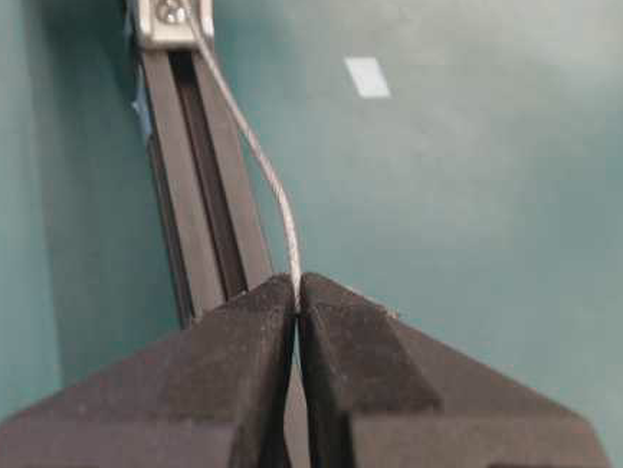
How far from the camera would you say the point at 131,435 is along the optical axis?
0.210 ft

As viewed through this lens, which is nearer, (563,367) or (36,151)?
(563,367)

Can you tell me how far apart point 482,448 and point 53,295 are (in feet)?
0.594

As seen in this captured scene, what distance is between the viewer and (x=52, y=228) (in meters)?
0.240

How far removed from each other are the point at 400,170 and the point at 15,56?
0.122m

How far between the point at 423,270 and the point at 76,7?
0.141 metres

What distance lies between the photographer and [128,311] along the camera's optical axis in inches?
9.02

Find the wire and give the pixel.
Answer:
(288, 219)

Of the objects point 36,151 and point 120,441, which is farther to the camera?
point 36,151

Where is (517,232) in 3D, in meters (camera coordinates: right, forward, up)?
(0.061, 0.273, 0.000)

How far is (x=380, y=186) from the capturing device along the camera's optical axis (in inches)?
10.79

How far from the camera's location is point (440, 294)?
0.254m

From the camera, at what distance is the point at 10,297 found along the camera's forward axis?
0.225 meters

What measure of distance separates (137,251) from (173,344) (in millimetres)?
153

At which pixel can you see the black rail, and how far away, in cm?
(199, 172), 21.5 cm

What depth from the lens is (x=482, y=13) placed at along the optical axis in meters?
0.335

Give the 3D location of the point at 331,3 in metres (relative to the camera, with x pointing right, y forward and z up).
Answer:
(0.007, 0.323, 0.080)

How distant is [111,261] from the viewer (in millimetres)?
237

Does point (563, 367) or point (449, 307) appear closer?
point (563, 367)
